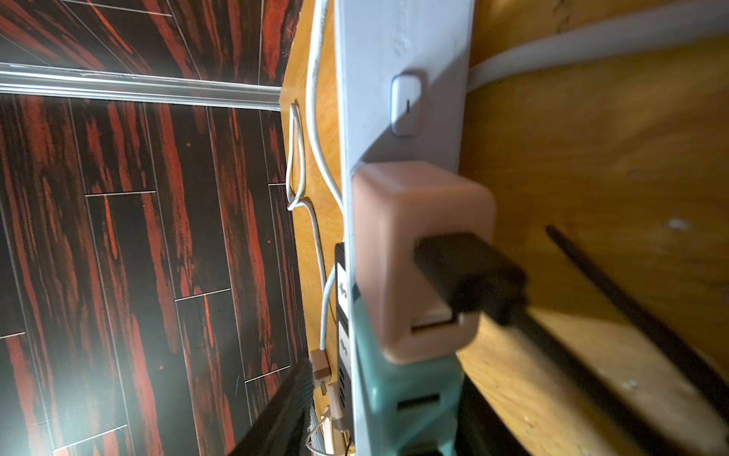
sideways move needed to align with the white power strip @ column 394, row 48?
right by 0.2 centimeters
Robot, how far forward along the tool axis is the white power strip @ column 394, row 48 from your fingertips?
2.6 centimeters
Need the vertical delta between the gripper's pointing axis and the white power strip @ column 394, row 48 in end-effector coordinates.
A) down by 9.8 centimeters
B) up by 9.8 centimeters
B) up by 9.8 centimeters
